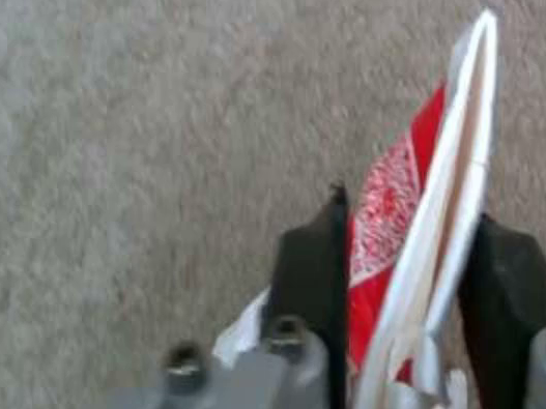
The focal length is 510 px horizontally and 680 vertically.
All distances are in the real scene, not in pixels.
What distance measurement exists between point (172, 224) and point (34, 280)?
0.046 metres

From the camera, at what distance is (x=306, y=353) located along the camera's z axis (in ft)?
0.274

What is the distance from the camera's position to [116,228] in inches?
7.08

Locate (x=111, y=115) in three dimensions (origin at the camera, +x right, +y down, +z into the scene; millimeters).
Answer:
(-55, -23, 189)

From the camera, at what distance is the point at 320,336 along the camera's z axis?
8.7 centimetres

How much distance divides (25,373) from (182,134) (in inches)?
2.99

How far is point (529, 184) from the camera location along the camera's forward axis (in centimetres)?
16.6

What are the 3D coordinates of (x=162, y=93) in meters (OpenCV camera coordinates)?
(-0.038, -0.029, 0.188)

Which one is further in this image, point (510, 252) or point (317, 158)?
point (317, 158)

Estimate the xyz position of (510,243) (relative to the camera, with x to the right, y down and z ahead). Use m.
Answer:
(0.049, 0.006, 0.099)

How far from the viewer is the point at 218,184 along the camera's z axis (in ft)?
0.587

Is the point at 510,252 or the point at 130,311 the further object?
the point at 130,311

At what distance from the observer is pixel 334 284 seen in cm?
9.6

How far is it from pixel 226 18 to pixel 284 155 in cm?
4.6

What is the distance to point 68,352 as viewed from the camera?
0.173 metres

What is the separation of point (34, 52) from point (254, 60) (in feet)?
0.255

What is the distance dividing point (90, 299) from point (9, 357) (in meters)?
0.028

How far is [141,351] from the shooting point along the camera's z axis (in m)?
0.170

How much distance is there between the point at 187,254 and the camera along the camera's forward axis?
17.5 cm
